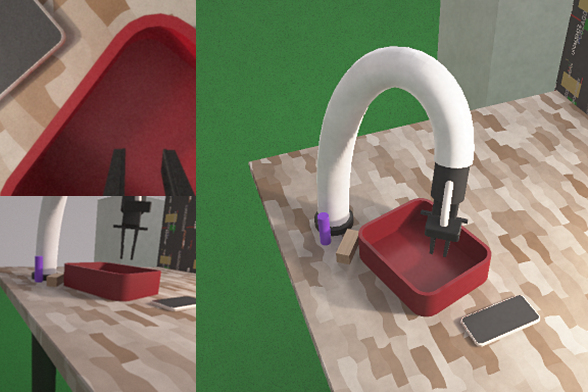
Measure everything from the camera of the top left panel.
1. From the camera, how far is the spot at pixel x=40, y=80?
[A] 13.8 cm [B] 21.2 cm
B
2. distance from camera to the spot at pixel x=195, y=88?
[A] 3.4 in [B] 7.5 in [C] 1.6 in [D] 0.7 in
B
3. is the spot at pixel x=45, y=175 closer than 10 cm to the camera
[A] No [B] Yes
A
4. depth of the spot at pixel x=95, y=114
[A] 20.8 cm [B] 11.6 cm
A
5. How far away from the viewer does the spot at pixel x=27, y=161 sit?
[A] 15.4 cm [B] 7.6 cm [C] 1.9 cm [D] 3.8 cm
A
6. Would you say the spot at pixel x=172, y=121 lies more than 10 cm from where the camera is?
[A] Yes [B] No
A
